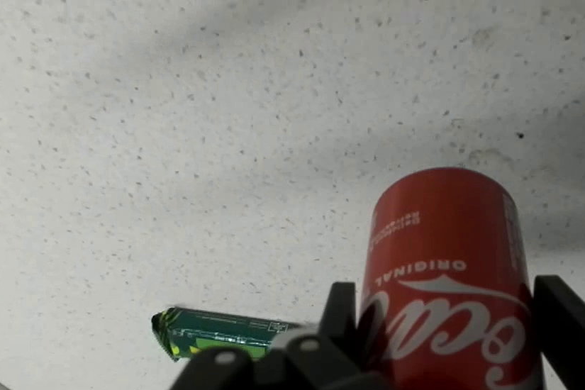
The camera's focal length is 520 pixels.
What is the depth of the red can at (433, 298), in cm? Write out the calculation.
Actual size ≈ 5.0 cm
Edge pixels: (362, 308), (528, 287)
Apparent size = √((528 − 362)² + (308 − 287)²) = 167 px
Distance from the camera = focal length × actual size ÷ apparent size = 520 × 5.0 ÷ 167 = 15.6 cm
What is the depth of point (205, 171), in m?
0.299
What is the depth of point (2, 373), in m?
0.519
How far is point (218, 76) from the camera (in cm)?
25.5
